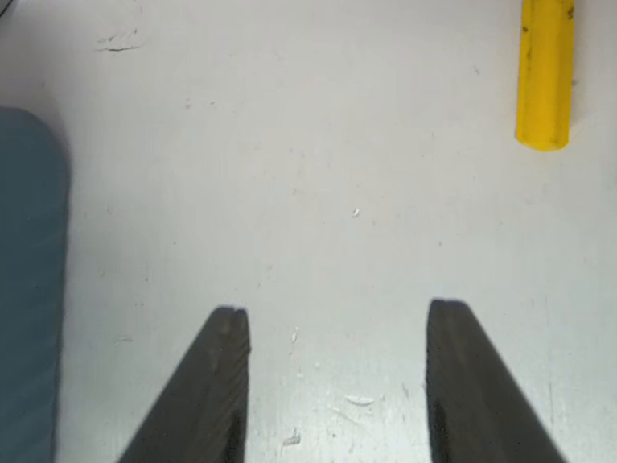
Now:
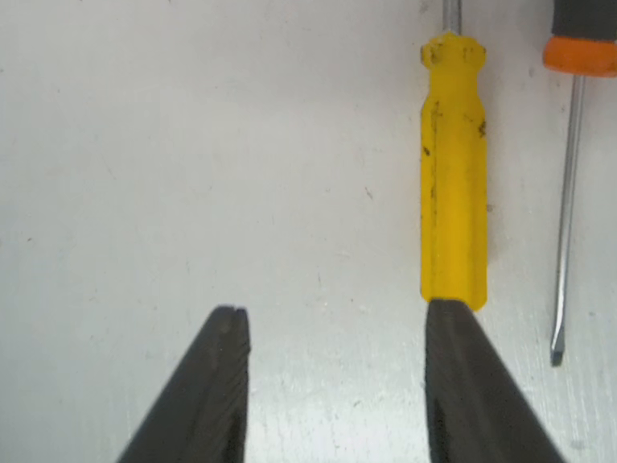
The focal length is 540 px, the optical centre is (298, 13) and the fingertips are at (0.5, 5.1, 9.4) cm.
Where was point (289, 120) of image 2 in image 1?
[416, 14]
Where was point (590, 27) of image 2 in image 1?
out of view
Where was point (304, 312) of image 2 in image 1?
[419, 162]
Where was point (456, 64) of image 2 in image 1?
out of view
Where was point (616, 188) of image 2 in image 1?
out of view
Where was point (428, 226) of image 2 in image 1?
[524, 81]
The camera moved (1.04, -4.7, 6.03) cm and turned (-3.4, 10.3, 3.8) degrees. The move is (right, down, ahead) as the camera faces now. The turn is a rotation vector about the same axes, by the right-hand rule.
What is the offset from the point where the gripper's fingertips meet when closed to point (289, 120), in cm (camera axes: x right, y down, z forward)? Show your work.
Same point in image 1: (416, 14)
Lens distortion: small
Corrected for the turn = (416, 14) rotated by (3.4, -10.3, -3.8) degrees = (316, -22)
Shift in y = -22 − 120 = -142 px
Pixels from centre = -22 − 13 = -35 px
Depth = (focal length × move down − pixels from centre × move ahead) ÷ shift = (540 × (-4.7) − (-35) × 6.03) ÷ (-142) = (-2538 − (-211.05)) ÷ (-142) = -2326.95 ÷ (-142) = 16.4 cm
Right of the camera ≈ -0.3 cm
Down from the camera ≈ 3.0 cm
From the fingertips = (right, down, depth) − fingertips = (-0.3, 3.0, 16.4) − (0.5, 5.1, 9.4) = (-0.8, -2.1, 7.0) cm
Would closing now pinch that exact spot? no
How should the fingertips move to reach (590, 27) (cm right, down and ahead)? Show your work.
Same point in image 1: out of view, so can't triangulate
Estimated depth ≈ 13.5 cm
Right of the camera = (x − centre x) × depth ÷ focal length = (590 − 298) × 13.5 ÷ 540 = 7.3 cm
Down from the camera = (y − centre y) × depth ÷ focal length = (27 − 13) × 13.5 ÷ 540 = 0.3 cm
From the fingertips = (right, down, depth) − fingertips = (7.3, 0.3, 13.5) − (0.5, 5.1, 9.4) = (6.8, -4.8, 4.1) cm
Would closing now pinch that exact spot? no
